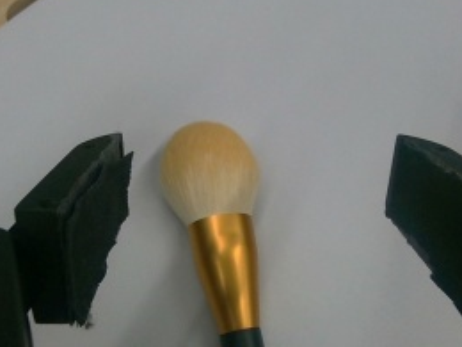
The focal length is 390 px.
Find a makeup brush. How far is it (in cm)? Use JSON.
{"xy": [208, 164], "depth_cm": 17.4}
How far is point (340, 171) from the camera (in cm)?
21.6
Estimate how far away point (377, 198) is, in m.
0.21
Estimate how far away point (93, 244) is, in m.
0.08
